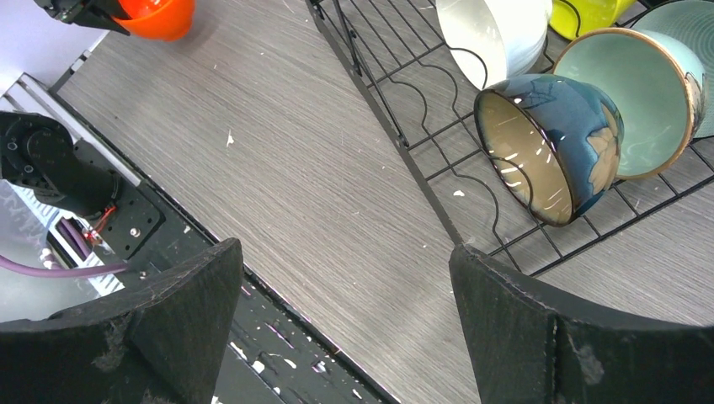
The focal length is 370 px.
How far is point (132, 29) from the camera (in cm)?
45.2
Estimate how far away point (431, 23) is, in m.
0.417
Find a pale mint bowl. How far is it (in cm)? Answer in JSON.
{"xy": [633, 62], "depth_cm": 26.1}
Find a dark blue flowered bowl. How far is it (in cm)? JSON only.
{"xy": [549, 121], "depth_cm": 23.1}
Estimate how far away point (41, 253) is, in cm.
46.5
